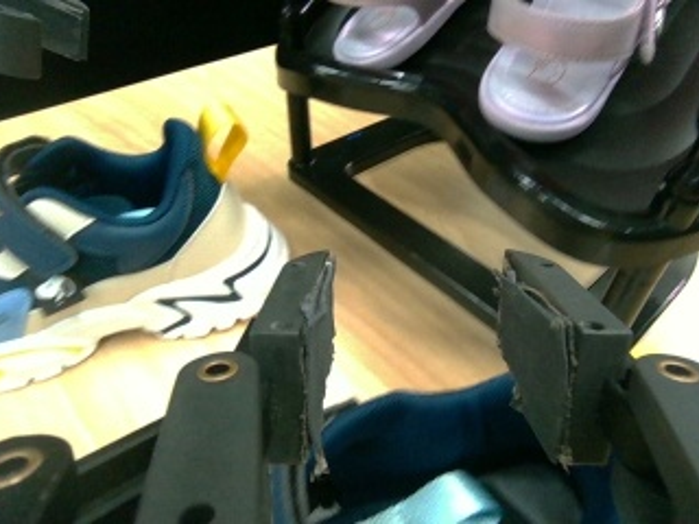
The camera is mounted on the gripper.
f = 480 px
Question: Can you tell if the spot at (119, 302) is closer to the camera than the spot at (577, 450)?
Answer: nope

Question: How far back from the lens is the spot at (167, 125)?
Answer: 0.234 m

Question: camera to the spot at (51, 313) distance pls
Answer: 0.226 m

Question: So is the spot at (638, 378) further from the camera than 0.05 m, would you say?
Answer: yep

